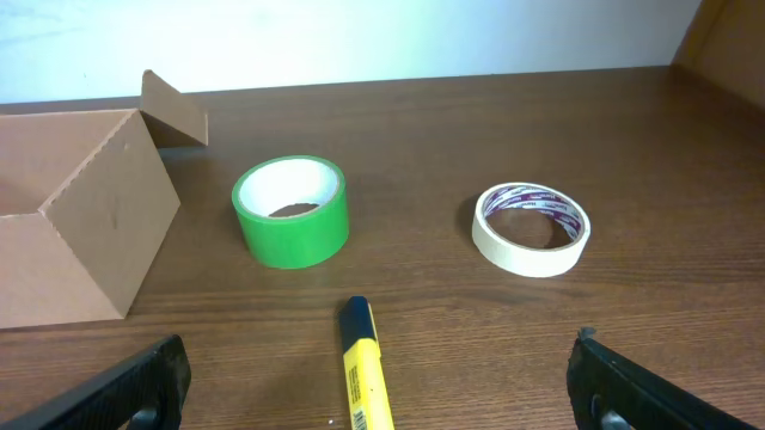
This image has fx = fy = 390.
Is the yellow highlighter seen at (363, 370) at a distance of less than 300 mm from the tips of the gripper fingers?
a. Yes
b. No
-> a
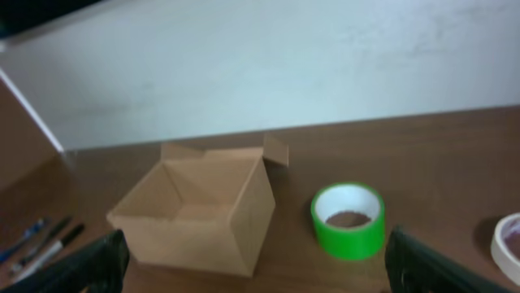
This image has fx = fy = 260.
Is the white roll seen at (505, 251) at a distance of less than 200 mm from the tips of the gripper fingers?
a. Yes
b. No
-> b
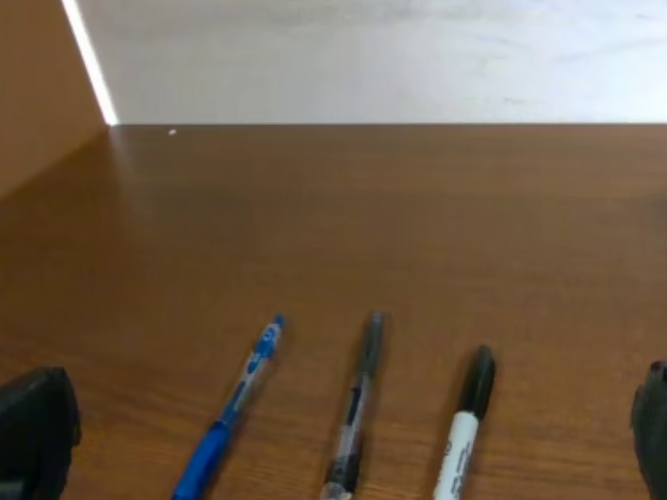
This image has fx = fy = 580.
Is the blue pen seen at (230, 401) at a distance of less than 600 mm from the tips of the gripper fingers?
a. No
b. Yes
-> b
